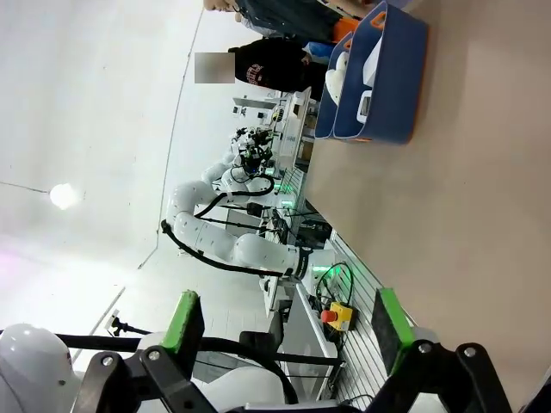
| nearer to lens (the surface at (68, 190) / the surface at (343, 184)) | surface at (343, 184) |
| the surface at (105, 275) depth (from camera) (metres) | 3.92 |
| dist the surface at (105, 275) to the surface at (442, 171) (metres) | 4.51 |
